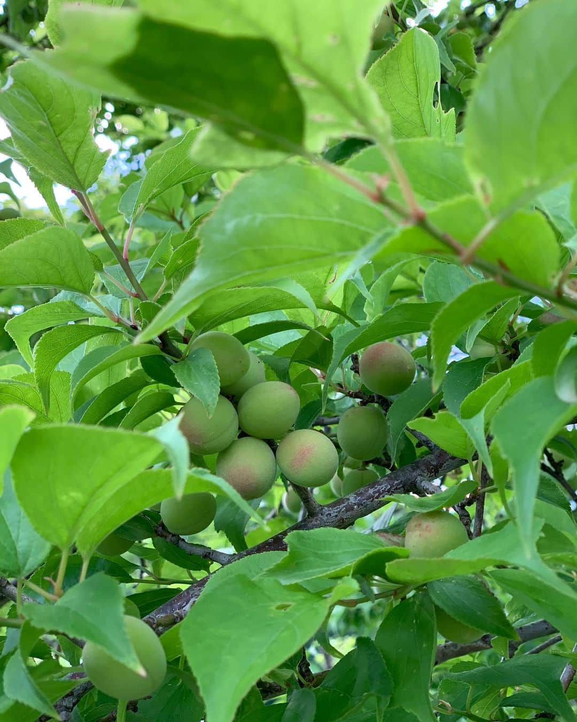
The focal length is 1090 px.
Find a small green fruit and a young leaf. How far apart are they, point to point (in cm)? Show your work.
Small green fruit: at (123, 674), depth ≈ 37.2 cm
Young leaf: at (90, 617), depth ≈ 33.9 cm
Offset in the image plane ≈ 2.8 cm
Depth offset = 37.2 - 33.9 = 3.3 cm
Straight-line distance = √(offset in the image plane² + depth offset²) = √(2.8² + 3.3²) = 4.3 cm
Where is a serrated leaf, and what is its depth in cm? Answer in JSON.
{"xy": [266, 234], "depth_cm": 31.3}
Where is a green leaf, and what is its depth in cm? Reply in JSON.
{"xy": [195, 83], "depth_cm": 27.6}
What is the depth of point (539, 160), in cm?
28.7
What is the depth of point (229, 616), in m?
0.361
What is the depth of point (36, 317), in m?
0.521
